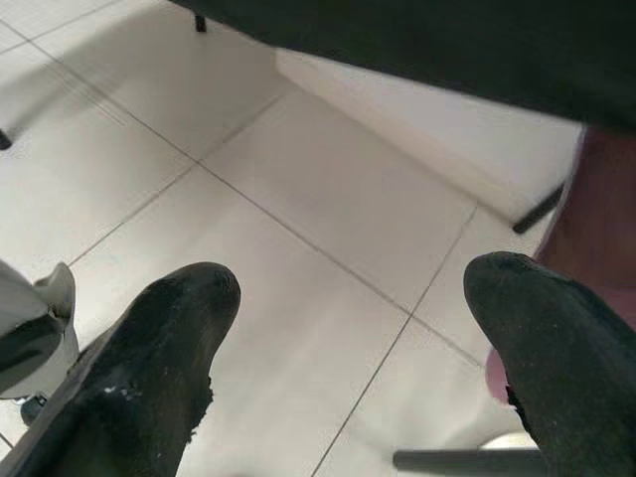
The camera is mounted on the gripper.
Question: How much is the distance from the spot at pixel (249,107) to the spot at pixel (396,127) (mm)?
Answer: Around 354 mm, point to point.

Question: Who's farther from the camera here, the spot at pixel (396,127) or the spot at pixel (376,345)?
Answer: The spot at pixel (396,127) is farther.

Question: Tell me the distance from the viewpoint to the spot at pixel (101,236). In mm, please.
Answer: Around 776 mm.

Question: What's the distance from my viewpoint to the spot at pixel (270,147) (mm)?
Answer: 928 mm or so.

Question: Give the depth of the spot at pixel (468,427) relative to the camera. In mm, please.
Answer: The camera is 694 mm from the spot at pixel (468,427).

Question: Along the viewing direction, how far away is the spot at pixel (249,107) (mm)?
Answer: Somewhere near 980 mm.

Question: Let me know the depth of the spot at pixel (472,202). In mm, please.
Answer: Looks like 938 mm.

